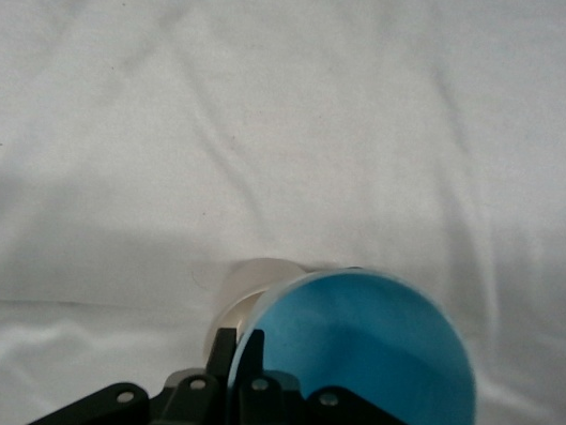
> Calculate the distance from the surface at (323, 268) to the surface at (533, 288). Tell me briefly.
The distance is about 0.183 meters.
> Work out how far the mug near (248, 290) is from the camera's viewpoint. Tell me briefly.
Maybe 0.315 meters.
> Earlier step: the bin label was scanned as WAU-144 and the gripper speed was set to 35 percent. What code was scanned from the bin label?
WAU-144
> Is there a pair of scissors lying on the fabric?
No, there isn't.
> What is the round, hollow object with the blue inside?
It looks like a cup.
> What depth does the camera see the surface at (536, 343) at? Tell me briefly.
That's 0.368 meters.
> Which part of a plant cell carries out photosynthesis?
The chloroplast
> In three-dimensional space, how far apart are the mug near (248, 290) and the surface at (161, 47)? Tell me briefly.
It's about 0.196 meters.
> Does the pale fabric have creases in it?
Yes, it does.
